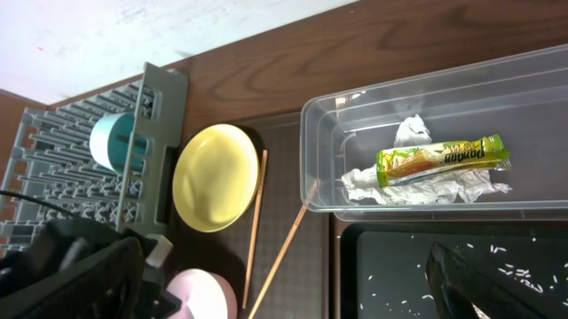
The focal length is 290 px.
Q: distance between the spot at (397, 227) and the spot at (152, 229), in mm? 403 mm
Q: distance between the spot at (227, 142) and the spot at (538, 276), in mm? 442 mm
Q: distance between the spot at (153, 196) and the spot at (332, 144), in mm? 334 mm
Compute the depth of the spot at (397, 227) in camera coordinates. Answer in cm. 35.1 cm
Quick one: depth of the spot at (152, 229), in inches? 19.9 in
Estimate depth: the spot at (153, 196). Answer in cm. 51.5 cm
